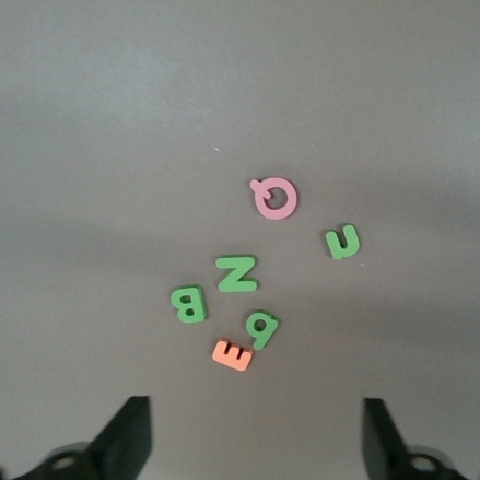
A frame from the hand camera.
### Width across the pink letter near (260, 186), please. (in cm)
3.2 cm

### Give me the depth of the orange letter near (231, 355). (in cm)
37.1 cm

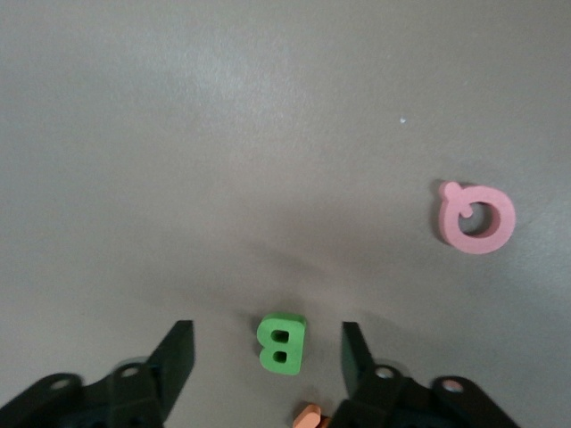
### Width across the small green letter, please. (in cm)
2.4 cm

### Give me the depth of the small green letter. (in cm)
18.9 cm

